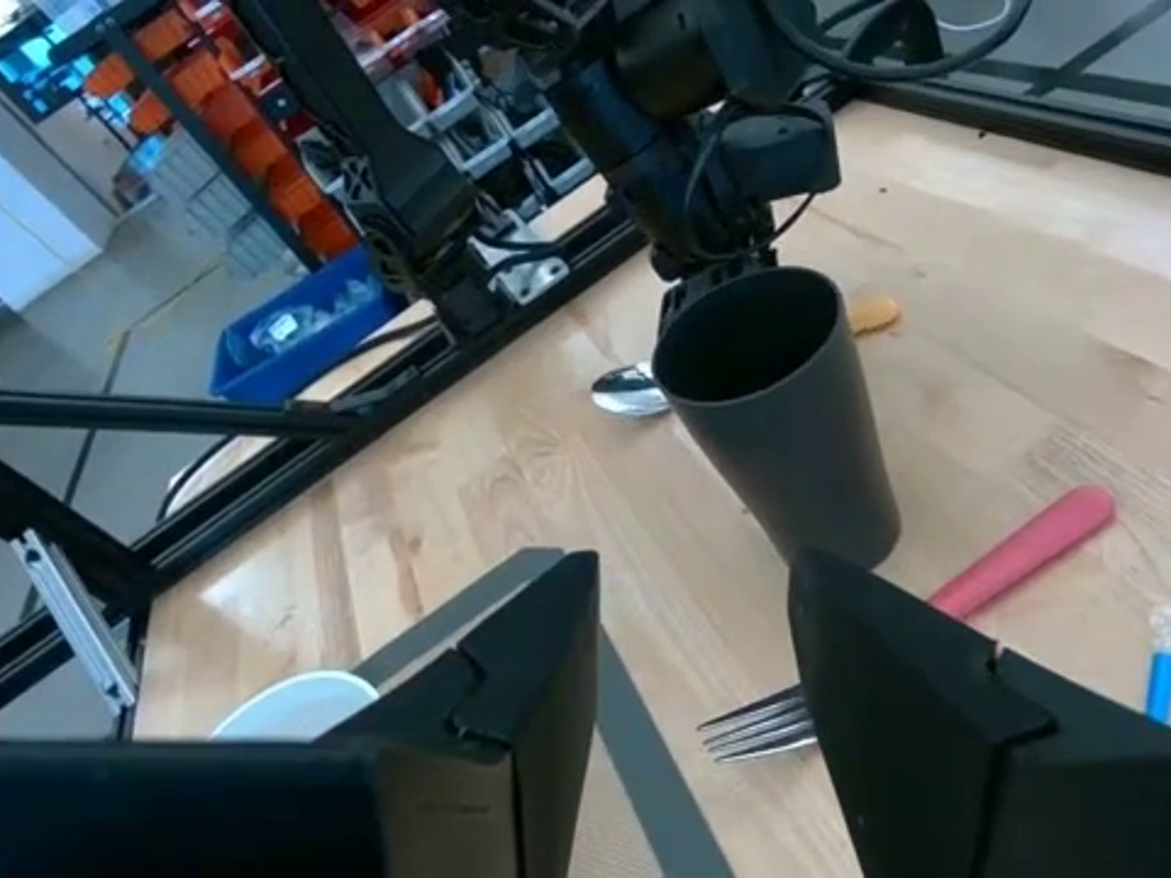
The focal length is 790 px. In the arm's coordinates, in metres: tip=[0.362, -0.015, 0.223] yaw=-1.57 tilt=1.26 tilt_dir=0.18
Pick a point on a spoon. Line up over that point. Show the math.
Spoon: pixel (625, 393)
Going straight down, the gripper lands: below the image
Error right in the image ≈ -0.114 m
Error up in the image ≈ 0.337 m
Image right, in the arm's axes = (cos(yaw), sin(yaw)) = (cos(-1.57), sin(-1.57)) = (0.001, -1.000)
Image up, in the arm's axes = (-sin(yaw), cos(yaw)) = (1.000, 0.001)
Move = error right × image right + error up × image up = -0.114 × (0.001, -1.000) + 0.337 × (1.000, 0.001) = (0.337, 0.114) m
New position = tip + move = (0.362, -0.015) + (0.337, 0.114) = (0.699, 0.099) m
Length of the move = √(0.337² + 0.114²) = 0.356 m
Lined up before the move (within 0.02 m)? 0.356 ≥ 0.02, so no
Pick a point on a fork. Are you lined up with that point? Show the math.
Fork: pixel (762, 730)
Going straight down, the gripper lands: below the image
Error right in the image ≈ -0.064 m
Error up in the image ≈ 0.100 m
Image right, in the arm's axes = (cos(yaw), sin(yaw)) = (cos(-1.57), sin(-1.57)) = (0.001, -1.000)
Image up, in the arm's axes = (-sin(yaw), cos(yaw)) = (1.000, 0.001)
Move = error right × image right + error up × image up = -0.064 × (0.001, -1.000) + 0.100 × (1.000, 0.001) = (0.100, 0.064) m
New position = tip + move = (0.362, -0.015) + (0.100, 0.064) = (0.462, 0.049) m
Length of the move = √(0.100² + 0.064²) = 0.119 m
Lined up (within 0.02 m)? 0.119 ≥ 0.02, so no
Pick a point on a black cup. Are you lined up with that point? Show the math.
Black cup: pixel (750, 403)
Going straight down, the gripper lands: below the image
Error right in the image ≈ -0.011 m
Error up in the image ≈ 0.153 m
Image right, in the arm's axes = (cos(yaw), sin(yaw)) = (cos(-1.57), sin(-1.57)) = (0.001, -1.000)
Image up, in the arm's axes = (-sin(yaw), cos(yaw)) = (1.000, 0.001)
Move = error right × image right + error up × image up = -0.011 × (0.001, -1.000) + 0.153 × (1.000, 0.001) = (0.153, 0.011) m
New position = tip + move = (0.362, -0.015) + (0.153, 0.011) = (0.515, -0.004) m
Length of the move = √(0.153² + 0.011²) = 0.153 m
Lined up (within 0.02 m)? 0.153 ≥ 0.02, so no
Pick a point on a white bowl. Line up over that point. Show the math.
White bowl: pixel (315, 698)
Going straight down, the gripper lands: below the image
Error right in the image ≈ -0.258 m
Error up in the image ≈ 0.135 m
Image right, in the arm's axes = (cos(yaw), sin(yaw)) = (cos(-1.57), sin(-1.57)) = (0.001, -1.000)
Image up, in the arm's axes = (-sin(yaw), cos(yaw)) = (1.000, 0.001)
Move = error right × image right + error up × image up = -0.258 × (0.001, -1.000) + 0.135 × (1.000, 0.001) = (0.135, 0.258) m
New position = tip + move = (0.362, -0.015) + (0.135, 0.258) = (0.497, 0.243) m
Length of the move = √(0.135² + 0.258²) = 0.291 m
Lined up before the move (within 0.02 m)? 0.291 ≥ 0.02, so no
